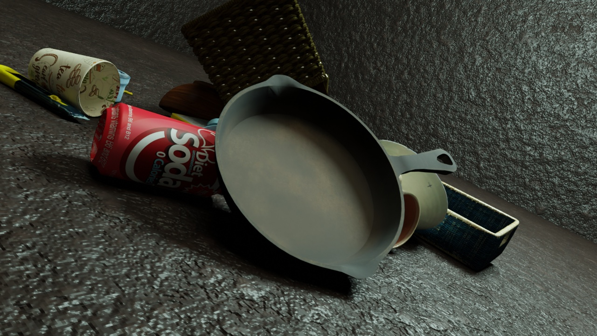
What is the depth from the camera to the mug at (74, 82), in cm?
62.6
